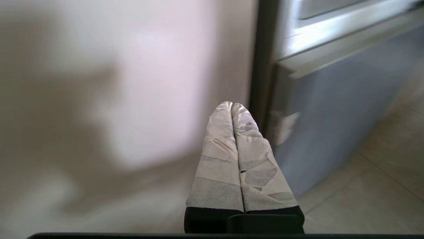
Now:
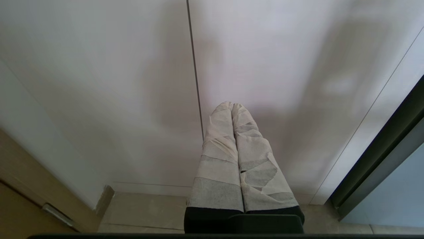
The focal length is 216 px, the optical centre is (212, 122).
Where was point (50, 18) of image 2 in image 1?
out of view
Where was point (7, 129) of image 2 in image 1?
out of view
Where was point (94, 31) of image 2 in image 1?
out of view
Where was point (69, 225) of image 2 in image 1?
out of view
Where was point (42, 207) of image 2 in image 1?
out of view
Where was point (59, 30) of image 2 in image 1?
out of view
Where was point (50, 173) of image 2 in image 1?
out of view
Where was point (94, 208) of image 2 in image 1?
out of view
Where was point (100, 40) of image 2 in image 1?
out of view
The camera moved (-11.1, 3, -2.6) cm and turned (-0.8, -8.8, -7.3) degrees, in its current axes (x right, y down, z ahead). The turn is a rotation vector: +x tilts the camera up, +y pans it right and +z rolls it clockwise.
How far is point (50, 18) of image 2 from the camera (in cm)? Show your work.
Same point in image 1: out of view, so can't triangulate
Depth ≈ 42.5 cm
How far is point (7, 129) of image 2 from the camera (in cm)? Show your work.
Same point in image 1: out of view, so can't triangulate
Depth ≈ 51.3 cm
